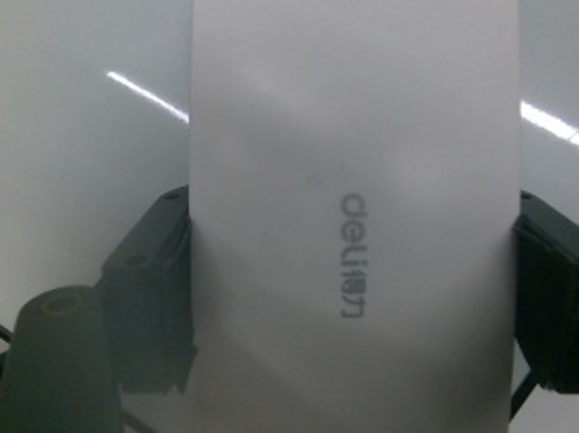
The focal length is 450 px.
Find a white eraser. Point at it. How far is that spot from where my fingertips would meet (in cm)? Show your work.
Where the fingertips would meet: at (336, 212), depth ≈ 11.2 cm
White eraser: at (356, 177), depth ≈ 8.2 cm
Ahead = object depth − fingertip depth = 8.2 − 11.2 = -3.0 cm
Right of the fingertips ≈ 0.1 cm
Down from the fingertips ≈ -0.8 cm
Distance = √(ahead² + right² + down²) = √((-3.0)² + 0.1² + (-0.8)²) = 3.1 cm
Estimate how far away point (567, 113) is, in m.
0.102
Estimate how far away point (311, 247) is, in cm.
8.3
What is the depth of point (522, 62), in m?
0.086
